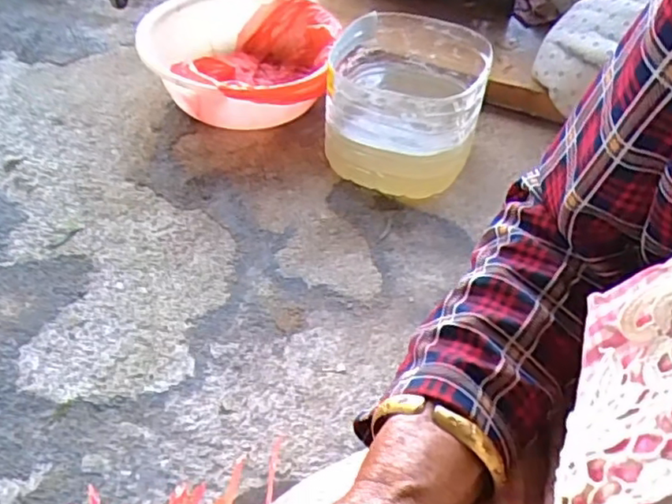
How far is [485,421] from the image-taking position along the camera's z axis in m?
0.265

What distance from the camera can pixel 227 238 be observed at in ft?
3.144

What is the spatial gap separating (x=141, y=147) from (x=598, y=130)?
0.939 meters

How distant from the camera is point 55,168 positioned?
1044 millimetres

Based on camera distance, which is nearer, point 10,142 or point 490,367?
point 490,367

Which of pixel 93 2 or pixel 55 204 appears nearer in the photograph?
pixel 55 204

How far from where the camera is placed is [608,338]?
0.783 ft

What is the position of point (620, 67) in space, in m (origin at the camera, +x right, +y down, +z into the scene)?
(0.126, -0.081, 0.272)

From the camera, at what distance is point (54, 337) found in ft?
2.709

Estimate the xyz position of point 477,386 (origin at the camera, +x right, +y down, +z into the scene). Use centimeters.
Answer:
(6.1, 5.8, 27.0)

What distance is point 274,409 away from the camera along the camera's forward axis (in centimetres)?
77.8

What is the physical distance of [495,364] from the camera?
282 millimetres

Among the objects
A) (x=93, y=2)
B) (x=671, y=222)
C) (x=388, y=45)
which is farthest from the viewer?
(x=93, y=2)

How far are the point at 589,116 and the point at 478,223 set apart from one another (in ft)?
2.364

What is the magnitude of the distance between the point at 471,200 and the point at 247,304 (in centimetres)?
41.4

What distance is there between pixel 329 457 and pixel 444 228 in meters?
0.423

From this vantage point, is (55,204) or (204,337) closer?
(204,337)

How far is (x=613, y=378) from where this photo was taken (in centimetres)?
22.7

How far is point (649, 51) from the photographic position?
236mm

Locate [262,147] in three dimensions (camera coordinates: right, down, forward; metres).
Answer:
(-0.131, -0.186, 1.115)

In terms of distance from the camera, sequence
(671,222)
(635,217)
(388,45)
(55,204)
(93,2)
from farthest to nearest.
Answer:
(93,2) → (388,45) → (55,204) → (635,217) → (671,222)

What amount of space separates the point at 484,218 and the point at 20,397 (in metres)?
0.715

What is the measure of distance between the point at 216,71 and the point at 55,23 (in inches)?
17.31
